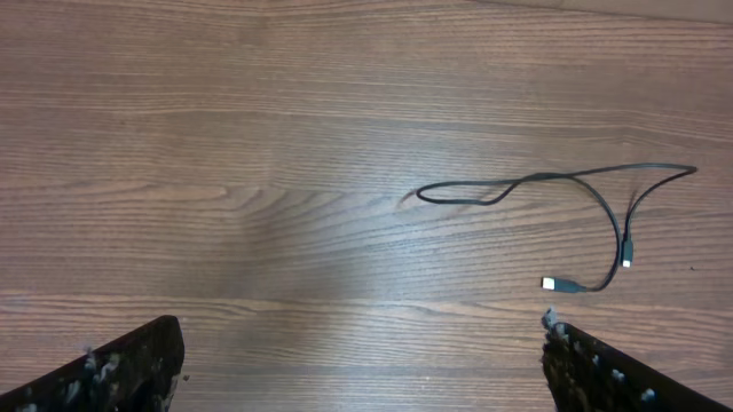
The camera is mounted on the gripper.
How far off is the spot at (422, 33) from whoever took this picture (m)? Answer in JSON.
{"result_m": 0.460}

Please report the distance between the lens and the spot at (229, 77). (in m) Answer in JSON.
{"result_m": 0.434}

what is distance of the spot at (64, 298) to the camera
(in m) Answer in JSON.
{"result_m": 0.391}

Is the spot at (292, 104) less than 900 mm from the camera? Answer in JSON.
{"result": true}

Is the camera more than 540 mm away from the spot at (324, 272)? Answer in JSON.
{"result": false}

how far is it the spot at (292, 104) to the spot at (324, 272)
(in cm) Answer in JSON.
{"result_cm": 19.9}

